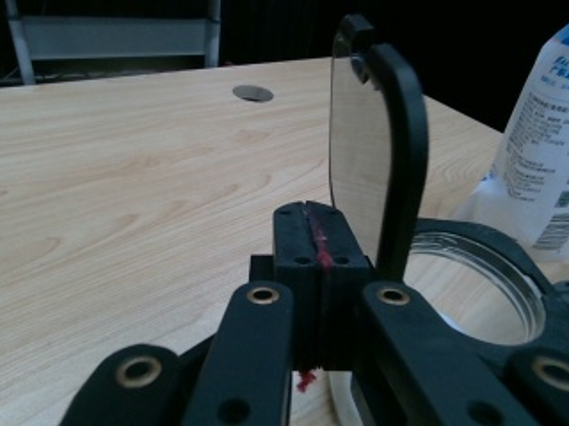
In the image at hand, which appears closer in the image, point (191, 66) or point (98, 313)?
point (98, 313)

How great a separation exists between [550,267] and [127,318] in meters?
0.306

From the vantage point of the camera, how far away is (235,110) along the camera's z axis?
41.6 centimetres

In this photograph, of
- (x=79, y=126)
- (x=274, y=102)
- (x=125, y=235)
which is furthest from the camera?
(x=274, y=102)

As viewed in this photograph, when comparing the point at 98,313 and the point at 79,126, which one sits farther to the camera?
the point at 79,126

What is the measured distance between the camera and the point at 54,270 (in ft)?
0.703

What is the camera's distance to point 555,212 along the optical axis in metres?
0.276

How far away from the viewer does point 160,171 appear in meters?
0.307

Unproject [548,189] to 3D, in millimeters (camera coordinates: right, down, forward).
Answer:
(176, -16, 262)

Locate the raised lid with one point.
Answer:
(381, 151)

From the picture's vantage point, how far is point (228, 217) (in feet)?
0.913

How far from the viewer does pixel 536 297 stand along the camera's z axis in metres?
0.143

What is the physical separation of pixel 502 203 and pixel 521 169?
0.096ft

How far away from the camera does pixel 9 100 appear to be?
349 mm

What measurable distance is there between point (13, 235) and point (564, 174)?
0.355 metres

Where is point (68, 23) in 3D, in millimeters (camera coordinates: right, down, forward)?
(-776, -680, 1337)

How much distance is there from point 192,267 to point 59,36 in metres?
1.494

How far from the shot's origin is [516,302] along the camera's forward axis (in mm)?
155
